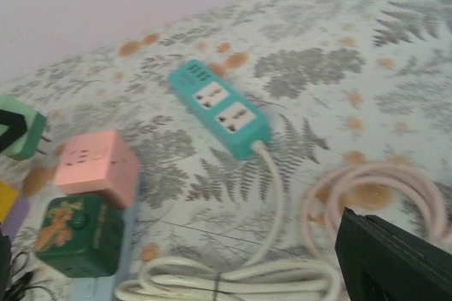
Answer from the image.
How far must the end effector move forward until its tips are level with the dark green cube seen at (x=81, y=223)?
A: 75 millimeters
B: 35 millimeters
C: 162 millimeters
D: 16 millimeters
C
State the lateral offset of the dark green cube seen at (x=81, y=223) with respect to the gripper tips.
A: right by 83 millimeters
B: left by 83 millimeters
B
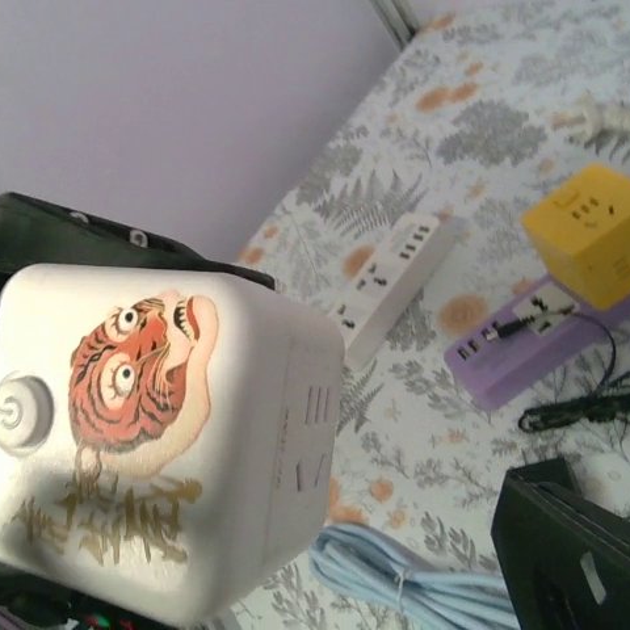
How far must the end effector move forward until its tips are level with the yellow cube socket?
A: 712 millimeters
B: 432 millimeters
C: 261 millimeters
C
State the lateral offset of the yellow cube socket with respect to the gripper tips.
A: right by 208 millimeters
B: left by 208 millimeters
A
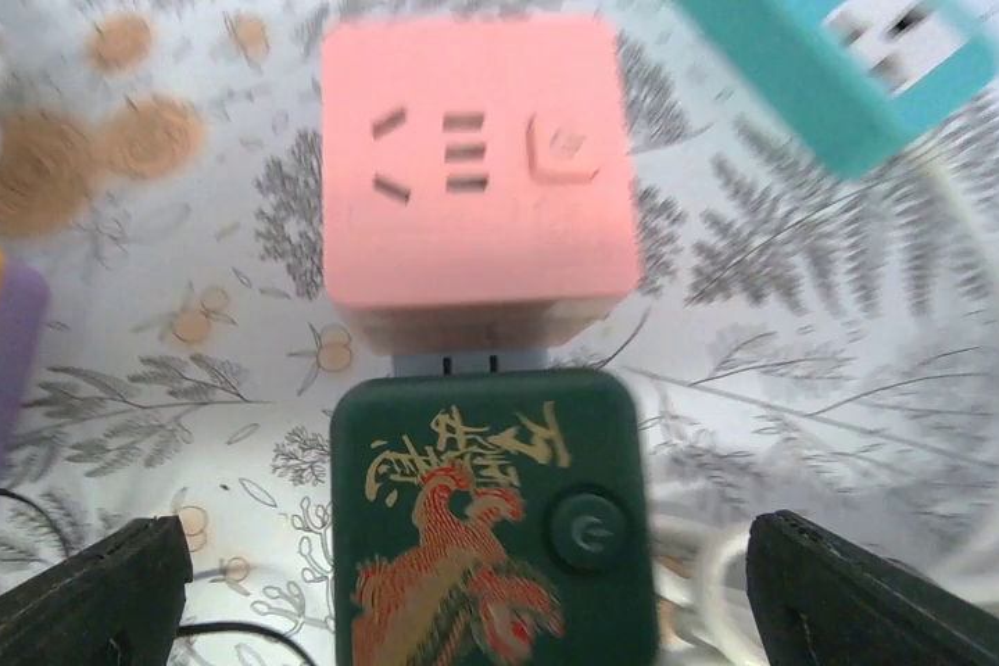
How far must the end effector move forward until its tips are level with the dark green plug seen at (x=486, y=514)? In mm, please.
8 millimeters
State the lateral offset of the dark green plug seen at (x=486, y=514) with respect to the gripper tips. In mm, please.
right by 4 millimeters
